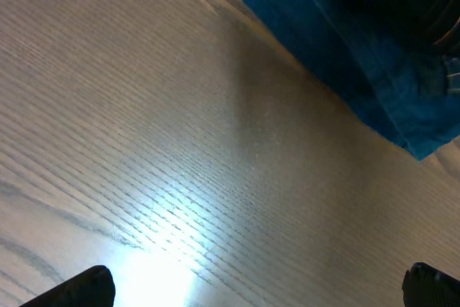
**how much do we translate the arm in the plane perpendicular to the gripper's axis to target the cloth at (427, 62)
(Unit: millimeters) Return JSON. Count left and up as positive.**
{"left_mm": -108, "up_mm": 49}

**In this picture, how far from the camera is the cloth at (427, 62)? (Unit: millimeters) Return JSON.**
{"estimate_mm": 196}

